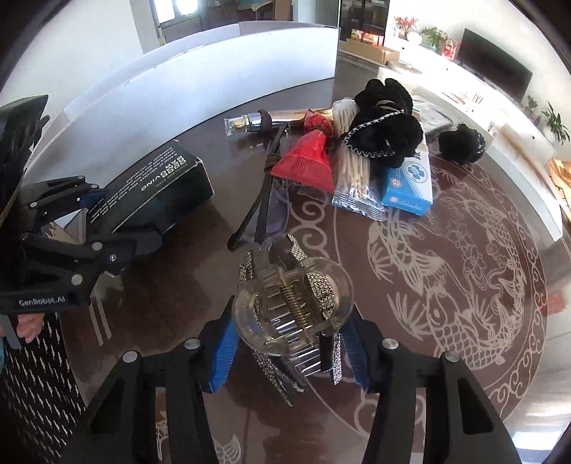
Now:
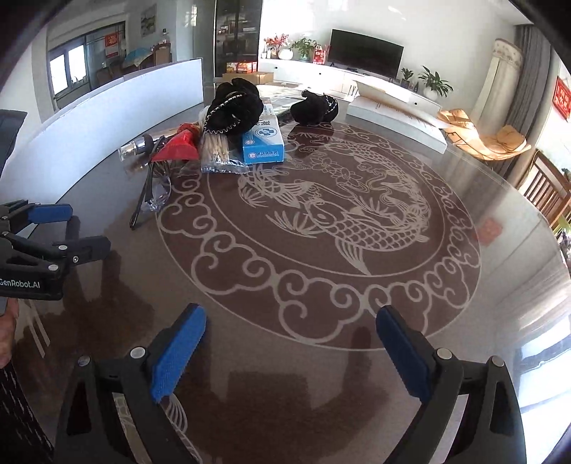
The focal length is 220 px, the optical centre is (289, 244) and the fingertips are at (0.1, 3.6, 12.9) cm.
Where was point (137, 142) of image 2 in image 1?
[251, 118]
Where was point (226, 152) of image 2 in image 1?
[366, 187]
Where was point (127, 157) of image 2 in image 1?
[235, 132]
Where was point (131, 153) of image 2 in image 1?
[242, 129]
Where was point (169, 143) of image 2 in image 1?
[296, 148]
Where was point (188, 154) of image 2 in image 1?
[321, 178]
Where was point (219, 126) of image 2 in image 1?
[365, 147]
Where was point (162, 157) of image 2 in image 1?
[286, 173]
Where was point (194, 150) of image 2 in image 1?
[328, 172]
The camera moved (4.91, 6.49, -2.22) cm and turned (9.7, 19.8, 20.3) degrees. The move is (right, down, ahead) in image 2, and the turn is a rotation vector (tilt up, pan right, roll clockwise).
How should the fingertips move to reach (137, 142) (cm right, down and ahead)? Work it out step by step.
Same point in image 1: (251, 118)
Lens distortion: too large to triangulate
Depth ≈ 20.7 cm
Right of the camera ≈ -19.1 cm
Down from the camera ≈ -12.9 cm
From the fingertips = (right, down, depth) − fingertips = (-19.1, -12.9, 20.7) − (0.1, 3.6, 12.9) = (-19.2, -16.5, 7.8) cm
Between the fingers? no
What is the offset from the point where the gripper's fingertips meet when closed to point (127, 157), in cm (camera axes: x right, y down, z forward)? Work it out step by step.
Same point in image 1: (235, 132)
Lens distortion: too large to triangulate
Depth ≈ 20.6 cm
Right of the camera ≈ -20.5 cm
Down from the camera ≈ -11.1 cm
From the fingertips = (right, down, depth) − fingertips = (-20.5, -11.1, 20.6) − (0.1, 3.6, 12.9) = (-20.6, -14.7, 7.7) cm
Between the fingers? no
